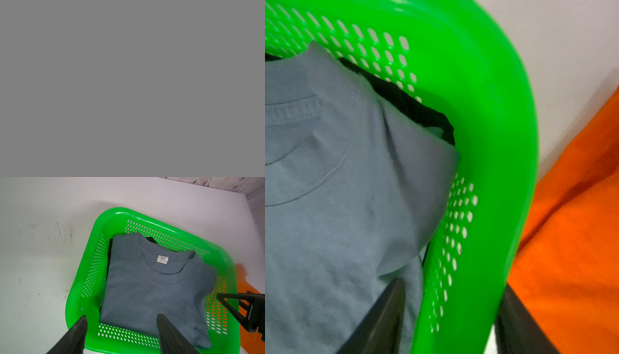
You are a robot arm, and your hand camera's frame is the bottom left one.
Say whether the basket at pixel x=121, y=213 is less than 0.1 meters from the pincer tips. no
